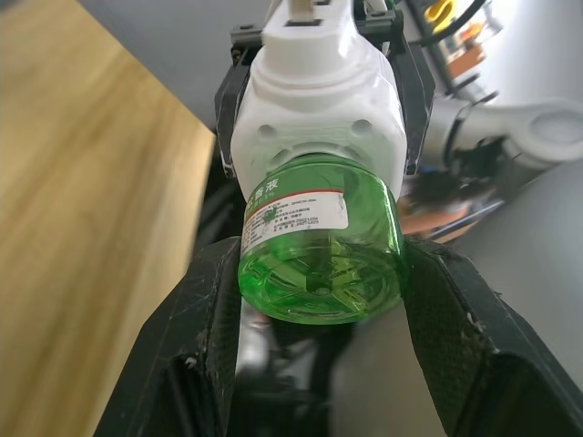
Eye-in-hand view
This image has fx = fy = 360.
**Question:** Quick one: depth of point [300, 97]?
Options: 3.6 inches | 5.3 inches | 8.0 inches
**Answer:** 3.6 inches

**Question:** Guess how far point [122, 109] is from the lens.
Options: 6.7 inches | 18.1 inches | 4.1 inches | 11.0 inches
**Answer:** 18.1 inches

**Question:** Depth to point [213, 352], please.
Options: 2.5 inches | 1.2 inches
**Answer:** 2.5 inches

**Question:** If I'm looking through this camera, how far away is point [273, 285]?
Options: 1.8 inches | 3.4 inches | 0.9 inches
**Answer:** 3.4 inches

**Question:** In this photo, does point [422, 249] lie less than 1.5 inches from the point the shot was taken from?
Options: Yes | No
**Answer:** No

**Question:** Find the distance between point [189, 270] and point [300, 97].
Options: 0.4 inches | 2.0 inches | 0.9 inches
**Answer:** 2.0 inches

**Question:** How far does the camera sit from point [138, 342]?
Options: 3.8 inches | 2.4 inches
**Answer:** 2.4 inches

